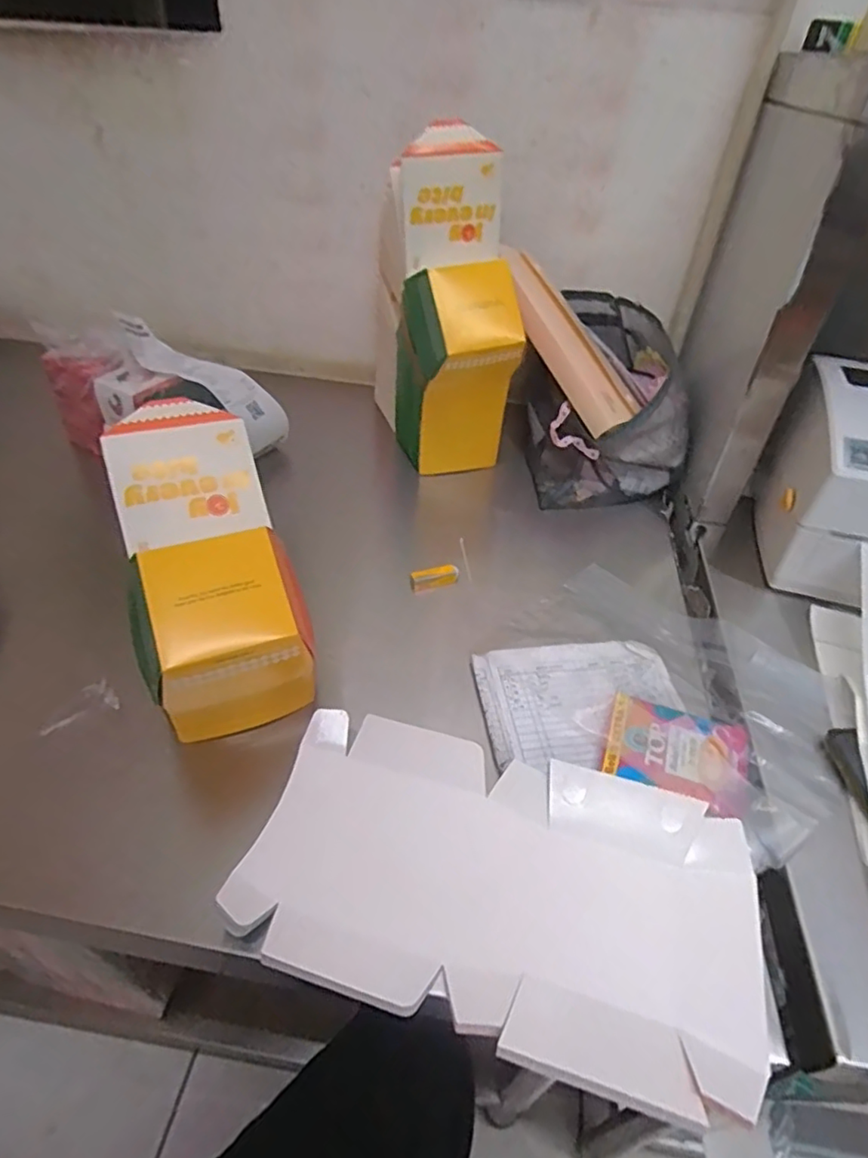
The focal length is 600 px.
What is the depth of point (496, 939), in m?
0.37
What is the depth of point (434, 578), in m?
0.61
